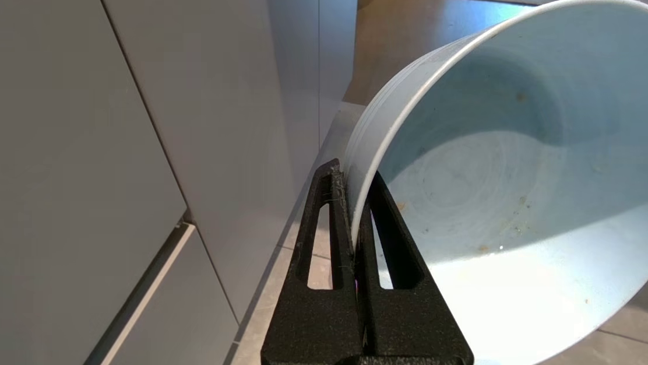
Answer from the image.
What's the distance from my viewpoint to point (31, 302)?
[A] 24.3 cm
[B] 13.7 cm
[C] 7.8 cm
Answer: A
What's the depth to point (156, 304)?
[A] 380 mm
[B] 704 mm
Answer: A
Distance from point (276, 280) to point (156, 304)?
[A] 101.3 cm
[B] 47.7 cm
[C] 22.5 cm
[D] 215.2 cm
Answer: B
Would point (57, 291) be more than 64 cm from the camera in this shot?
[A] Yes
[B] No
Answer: B
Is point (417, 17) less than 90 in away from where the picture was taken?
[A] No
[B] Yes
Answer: B
